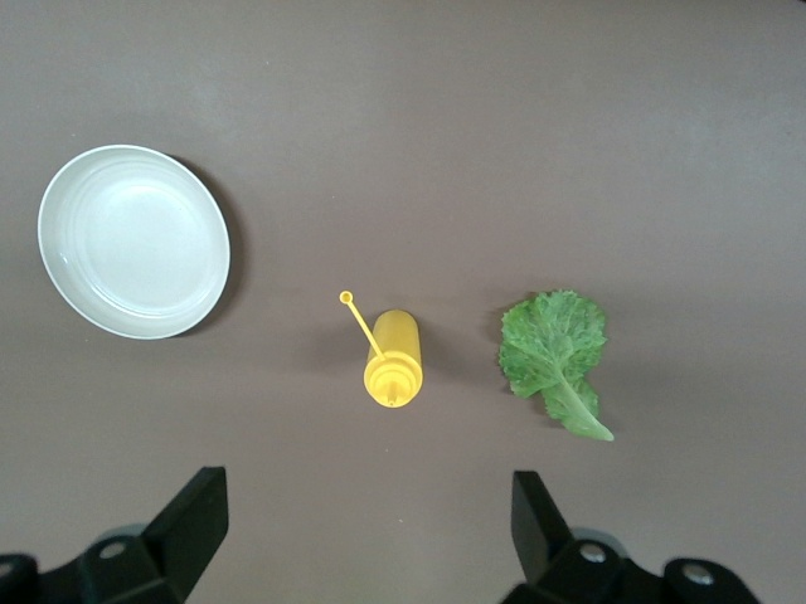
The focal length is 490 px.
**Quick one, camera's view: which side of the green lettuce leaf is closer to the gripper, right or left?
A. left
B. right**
A. left

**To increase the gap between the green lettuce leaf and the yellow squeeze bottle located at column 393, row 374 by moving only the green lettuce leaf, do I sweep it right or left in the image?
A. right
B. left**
A. right

